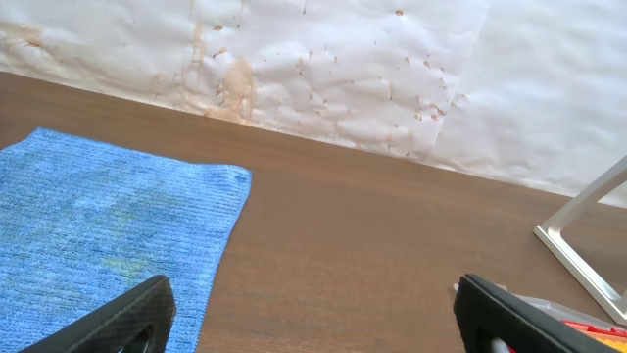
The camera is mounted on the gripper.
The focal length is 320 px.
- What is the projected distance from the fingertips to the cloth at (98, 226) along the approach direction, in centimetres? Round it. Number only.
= 17
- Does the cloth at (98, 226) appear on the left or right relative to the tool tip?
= left
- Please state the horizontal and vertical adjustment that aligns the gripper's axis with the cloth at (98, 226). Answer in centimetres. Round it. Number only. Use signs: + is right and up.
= (-22, -11)
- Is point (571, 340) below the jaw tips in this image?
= yes
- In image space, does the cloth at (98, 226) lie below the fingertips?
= no
